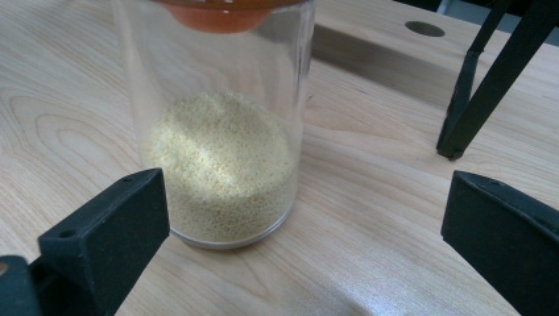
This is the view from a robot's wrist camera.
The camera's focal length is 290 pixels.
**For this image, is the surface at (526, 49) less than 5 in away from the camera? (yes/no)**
No.

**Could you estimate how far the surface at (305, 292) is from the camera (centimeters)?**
It's 13.6 cm away.

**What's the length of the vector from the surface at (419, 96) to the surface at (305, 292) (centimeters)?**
Roughly 21.8 cm in a straight line.

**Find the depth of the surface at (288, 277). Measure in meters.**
I'd estimate 0.141 m.

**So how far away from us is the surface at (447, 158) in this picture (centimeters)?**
21.3 cm from the camera.

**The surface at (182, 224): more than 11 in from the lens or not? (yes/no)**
No.

